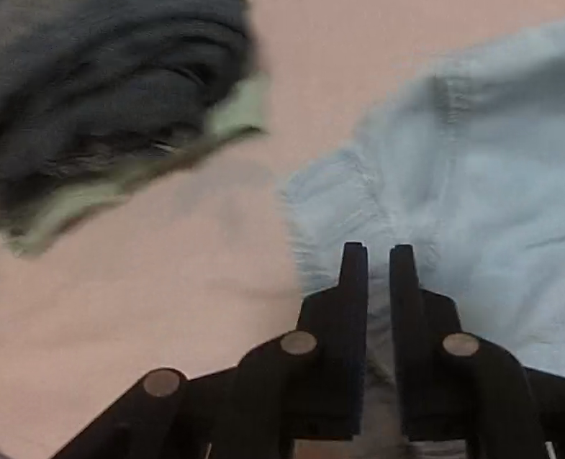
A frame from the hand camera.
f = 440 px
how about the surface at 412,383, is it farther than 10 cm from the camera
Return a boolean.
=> False
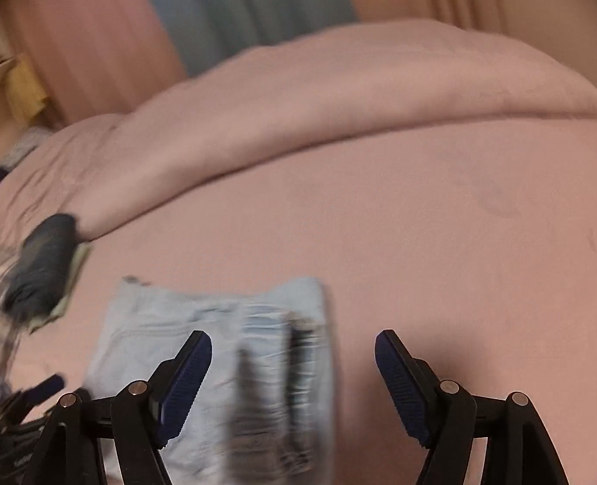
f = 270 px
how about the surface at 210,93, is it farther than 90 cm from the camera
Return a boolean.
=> False
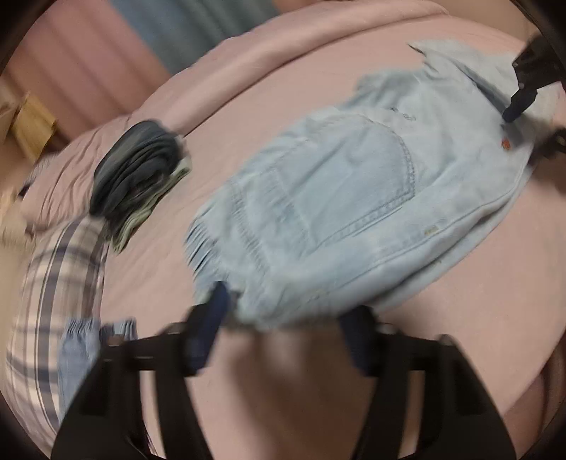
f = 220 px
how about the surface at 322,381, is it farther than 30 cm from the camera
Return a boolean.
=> False
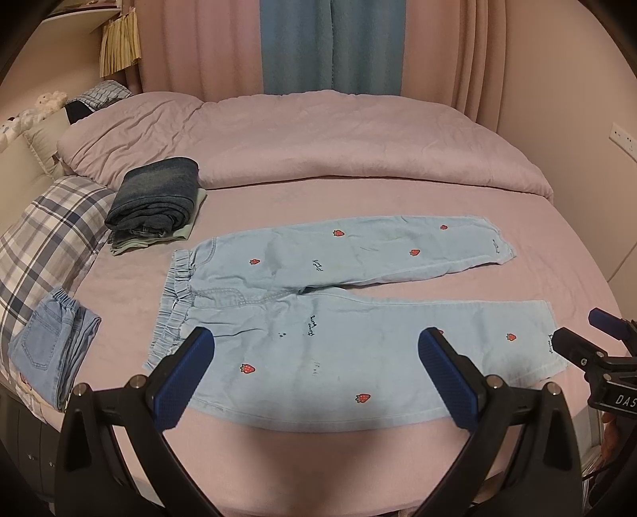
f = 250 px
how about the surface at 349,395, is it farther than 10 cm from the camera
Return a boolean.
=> True
